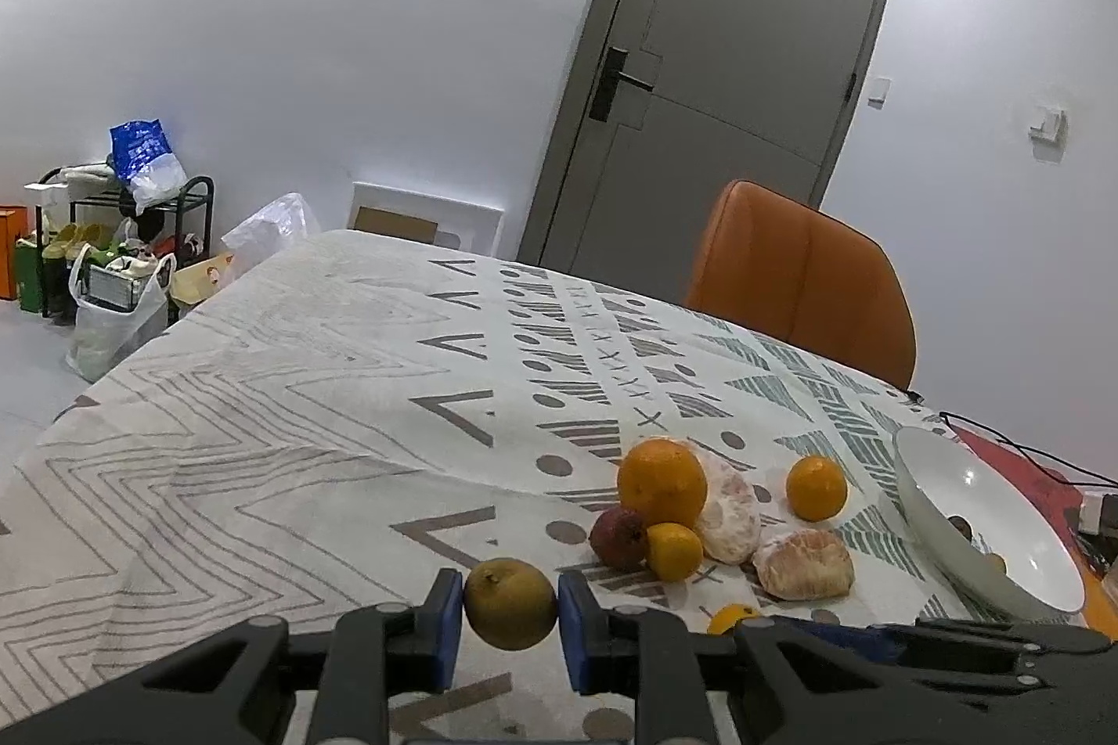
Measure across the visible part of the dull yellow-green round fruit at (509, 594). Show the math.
Real size ≈ 2.3 cm
Endpoints: (507, 558), (514, 651)
Apparent size = sqrt((514 - 507)^2 + (651 - 558)^2) = 93 px
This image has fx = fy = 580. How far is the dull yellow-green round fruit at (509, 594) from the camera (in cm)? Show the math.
Depth = focal length * real size / apparent size = 580 * 2.3 / 93 = 14.3 cm
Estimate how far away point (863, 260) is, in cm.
82.8
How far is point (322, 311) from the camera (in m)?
0.360
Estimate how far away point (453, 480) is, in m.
0.257
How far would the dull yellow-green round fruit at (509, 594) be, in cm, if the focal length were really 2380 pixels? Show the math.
Depth = focal length * real size / apparent size = 2380 * 2.3 / 93 = 58.9 cm
